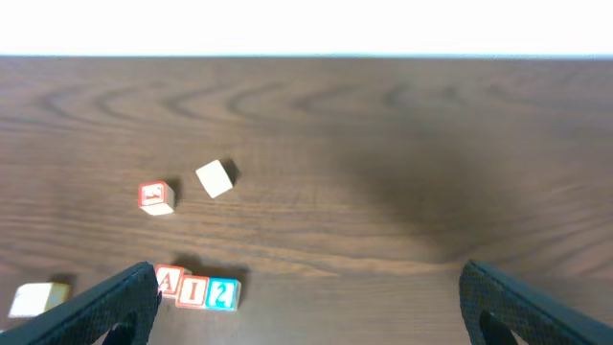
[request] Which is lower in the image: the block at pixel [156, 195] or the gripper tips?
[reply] the gripper tips
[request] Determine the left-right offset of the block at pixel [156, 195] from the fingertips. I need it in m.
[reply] 0.178 left
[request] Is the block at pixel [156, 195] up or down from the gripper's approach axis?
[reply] down
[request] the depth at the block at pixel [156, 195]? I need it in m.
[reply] 0.373
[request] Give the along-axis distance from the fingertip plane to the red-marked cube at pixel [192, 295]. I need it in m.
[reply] 0.168
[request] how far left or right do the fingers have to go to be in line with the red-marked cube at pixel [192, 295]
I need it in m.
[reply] 0.117 left
